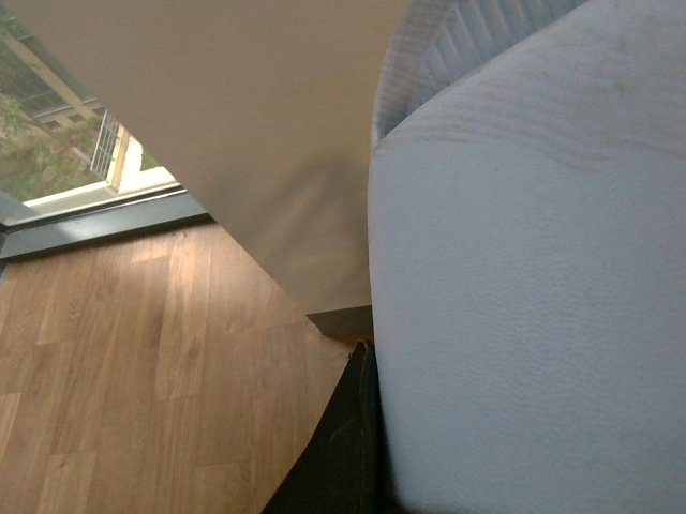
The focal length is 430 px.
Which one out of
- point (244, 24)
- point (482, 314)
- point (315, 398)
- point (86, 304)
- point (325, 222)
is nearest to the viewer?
point (482, 314)

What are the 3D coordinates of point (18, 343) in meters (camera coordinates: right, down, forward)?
(-0.747, 0.185, 0.978)

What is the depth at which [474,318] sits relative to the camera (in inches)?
2.67

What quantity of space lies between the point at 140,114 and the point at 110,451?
2.445 ft

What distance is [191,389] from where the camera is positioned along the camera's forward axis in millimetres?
830

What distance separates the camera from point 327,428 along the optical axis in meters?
0.070

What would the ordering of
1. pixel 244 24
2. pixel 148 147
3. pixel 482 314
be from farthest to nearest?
pixel 148 147 > pixel 244 24 > pixel 482 314

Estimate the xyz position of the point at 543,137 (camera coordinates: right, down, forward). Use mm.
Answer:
(31, -19, 65)

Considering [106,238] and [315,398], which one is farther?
[106,238]

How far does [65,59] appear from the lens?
0.890 ft

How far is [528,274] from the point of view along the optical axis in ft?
0.211

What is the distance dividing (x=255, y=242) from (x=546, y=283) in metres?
0.443

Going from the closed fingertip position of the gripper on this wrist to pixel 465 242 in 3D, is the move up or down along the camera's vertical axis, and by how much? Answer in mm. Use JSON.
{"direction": "up", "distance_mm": 25}

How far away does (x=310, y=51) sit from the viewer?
0.283 m

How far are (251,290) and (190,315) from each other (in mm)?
142

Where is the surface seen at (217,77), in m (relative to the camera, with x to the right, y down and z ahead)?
(-0.087, -0.128, 0.295)

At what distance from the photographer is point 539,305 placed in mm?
63

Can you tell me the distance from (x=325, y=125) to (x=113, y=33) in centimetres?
15.3

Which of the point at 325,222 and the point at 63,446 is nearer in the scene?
the point at 325,222

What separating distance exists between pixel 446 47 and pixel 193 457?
0.836 metres

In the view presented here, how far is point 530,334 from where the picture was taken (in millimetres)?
63

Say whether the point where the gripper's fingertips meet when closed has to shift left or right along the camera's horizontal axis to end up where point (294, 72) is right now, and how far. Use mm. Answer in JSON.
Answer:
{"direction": "left", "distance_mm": 43}

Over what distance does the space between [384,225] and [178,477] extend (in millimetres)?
832

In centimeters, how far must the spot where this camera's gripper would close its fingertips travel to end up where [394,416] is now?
2.6

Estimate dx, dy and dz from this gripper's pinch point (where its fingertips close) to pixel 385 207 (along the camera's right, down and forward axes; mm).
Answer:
(-1, -32, -19)

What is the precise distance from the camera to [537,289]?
0.064m

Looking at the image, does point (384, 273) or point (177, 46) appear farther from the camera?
point (177, 46)
